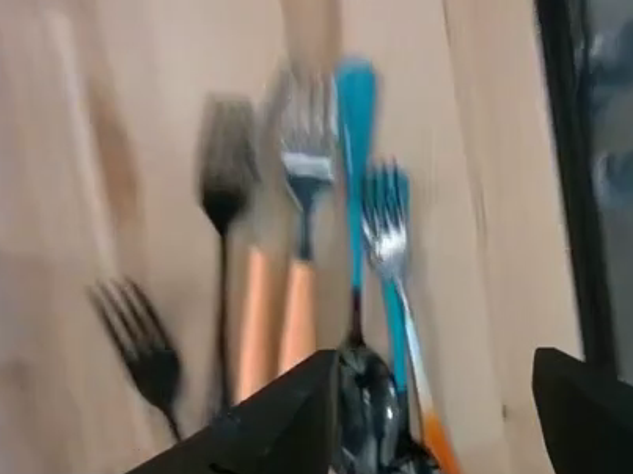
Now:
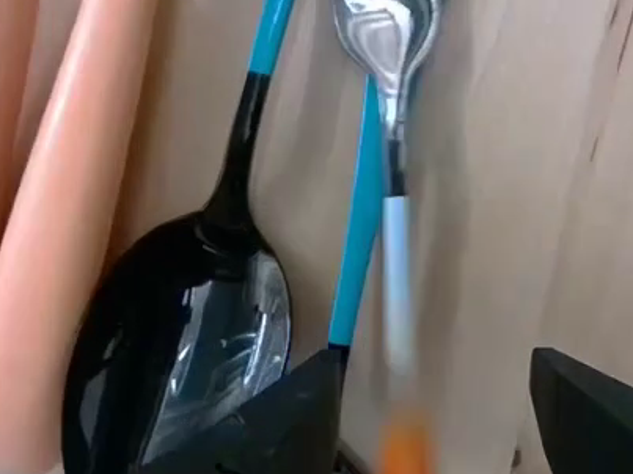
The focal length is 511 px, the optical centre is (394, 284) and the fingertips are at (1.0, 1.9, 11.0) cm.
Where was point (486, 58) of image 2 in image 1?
[433, 253]
